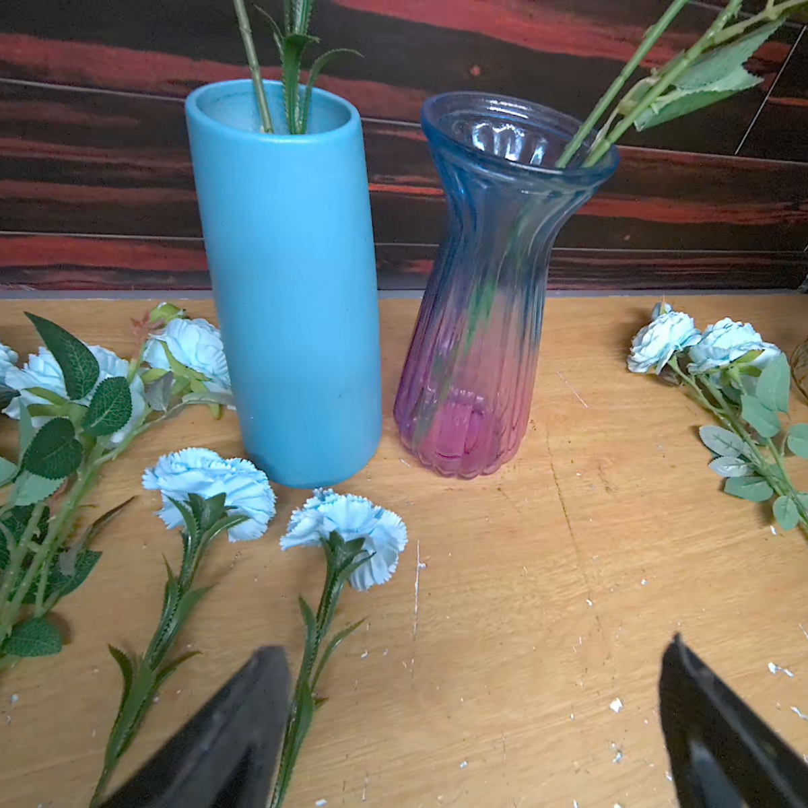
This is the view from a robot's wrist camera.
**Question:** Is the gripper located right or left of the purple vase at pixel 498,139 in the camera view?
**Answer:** Left

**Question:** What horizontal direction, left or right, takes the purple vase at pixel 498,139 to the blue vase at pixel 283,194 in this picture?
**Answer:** Left

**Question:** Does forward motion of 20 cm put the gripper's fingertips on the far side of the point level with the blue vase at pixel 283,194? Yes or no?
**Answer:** Yes

